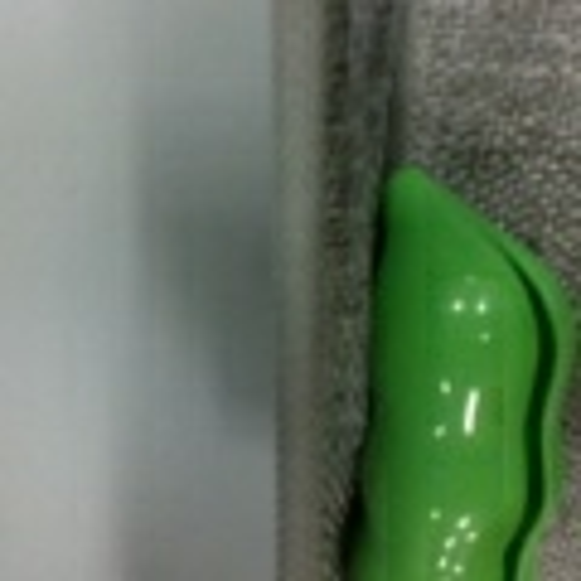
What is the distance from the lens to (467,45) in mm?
109

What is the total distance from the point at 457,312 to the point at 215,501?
6.85 inches

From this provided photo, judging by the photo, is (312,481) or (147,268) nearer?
(312,481)

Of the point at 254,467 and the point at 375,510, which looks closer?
the point at 375,510

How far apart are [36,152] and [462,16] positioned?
0.14 metres

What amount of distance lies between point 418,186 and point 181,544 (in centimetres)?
19.0

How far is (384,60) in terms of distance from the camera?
0.319 ft

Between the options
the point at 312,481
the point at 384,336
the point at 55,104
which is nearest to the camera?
the point at 312,481

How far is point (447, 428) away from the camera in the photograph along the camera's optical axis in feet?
0.33

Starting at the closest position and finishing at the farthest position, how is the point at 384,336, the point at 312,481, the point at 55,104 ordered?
1. the point at 312,481
2. the point at 384,336
3. the point at 55,104

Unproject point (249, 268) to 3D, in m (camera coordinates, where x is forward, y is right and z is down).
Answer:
(0.222, -0.020, -0.014)

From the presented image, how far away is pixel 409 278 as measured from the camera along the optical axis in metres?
0.10

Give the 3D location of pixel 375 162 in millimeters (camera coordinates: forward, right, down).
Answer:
(98, 8, -20)

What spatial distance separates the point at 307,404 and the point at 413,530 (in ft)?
0.14

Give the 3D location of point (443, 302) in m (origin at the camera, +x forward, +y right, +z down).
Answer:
(0.097, 0.017, -0.001)

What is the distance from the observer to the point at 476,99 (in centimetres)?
11.0

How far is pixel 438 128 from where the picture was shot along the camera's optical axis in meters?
0.11

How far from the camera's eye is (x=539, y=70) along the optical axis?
110 millimetres

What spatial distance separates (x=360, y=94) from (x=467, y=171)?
0.04 meters

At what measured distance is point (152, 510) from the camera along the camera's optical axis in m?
0.25

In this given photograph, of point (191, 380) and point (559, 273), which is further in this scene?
point (191, 380)

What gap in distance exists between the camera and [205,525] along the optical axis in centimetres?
25.3

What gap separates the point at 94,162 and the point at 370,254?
136 mm
